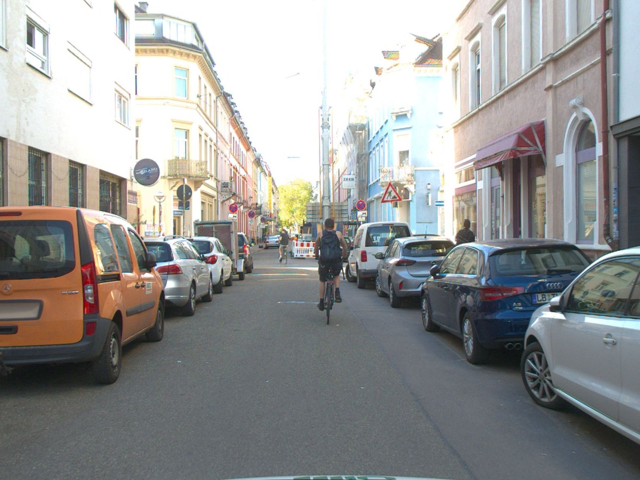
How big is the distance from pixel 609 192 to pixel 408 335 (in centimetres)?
489

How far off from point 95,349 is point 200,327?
15.0ft

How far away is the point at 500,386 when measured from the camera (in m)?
6.79

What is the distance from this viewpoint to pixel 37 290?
621cm

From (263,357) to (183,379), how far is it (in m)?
1.40

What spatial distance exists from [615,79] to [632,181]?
184 centimetres

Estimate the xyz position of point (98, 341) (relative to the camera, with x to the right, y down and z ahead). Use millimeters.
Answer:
(-2173, 945, 6316)

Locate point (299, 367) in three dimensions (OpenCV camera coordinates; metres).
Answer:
(-0.24, 1.43, 7.62)

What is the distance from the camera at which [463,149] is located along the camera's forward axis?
22.6 metres

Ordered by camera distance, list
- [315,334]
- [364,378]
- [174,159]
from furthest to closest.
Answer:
1. [174,159]
2. [315,334]
3. [364,378]

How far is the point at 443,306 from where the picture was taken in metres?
9.51

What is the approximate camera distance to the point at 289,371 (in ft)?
24.0

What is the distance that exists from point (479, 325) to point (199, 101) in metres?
35.6

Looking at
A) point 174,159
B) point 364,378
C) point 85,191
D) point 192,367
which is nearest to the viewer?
point 364,378

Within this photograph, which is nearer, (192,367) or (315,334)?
(192,367)

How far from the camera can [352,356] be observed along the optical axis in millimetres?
8347

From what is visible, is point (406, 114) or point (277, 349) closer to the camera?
point (277, 349)

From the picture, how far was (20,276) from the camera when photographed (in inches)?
244

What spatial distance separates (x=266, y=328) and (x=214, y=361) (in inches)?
109

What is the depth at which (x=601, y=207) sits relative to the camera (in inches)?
495

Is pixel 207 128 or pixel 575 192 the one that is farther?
pixel 207 128

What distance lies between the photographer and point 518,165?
1795 centimetres

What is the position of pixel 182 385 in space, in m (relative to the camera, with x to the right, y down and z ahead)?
(-1.44, 1.44, 6.73)
